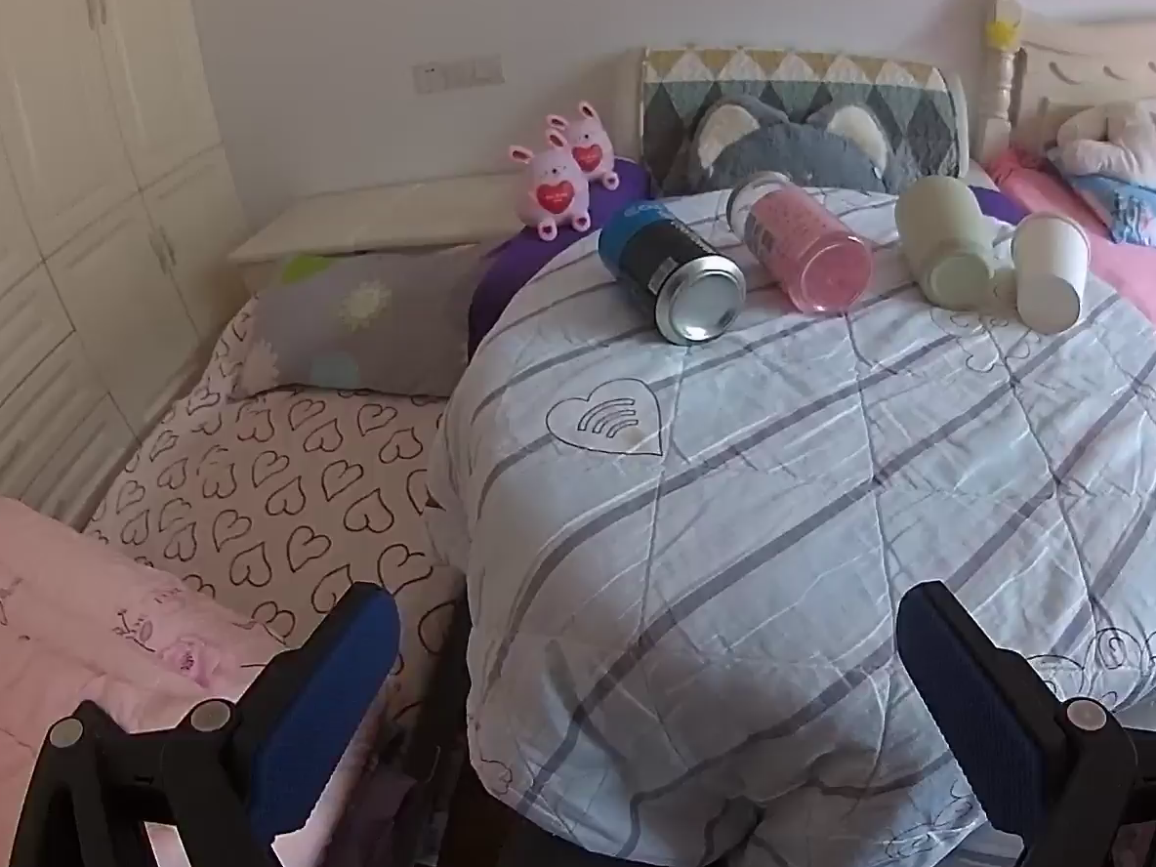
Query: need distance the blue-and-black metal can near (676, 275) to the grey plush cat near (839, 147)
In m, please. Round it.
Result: Somewhere around 0.85m.
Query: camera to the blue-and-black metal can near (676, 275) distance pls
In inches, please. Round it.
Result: It's 14in away.
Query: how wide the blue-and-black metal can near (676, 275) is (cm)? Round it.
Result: roughly 6cm
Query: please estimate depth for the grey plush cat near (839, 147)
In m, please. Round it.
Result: About 1.01m.
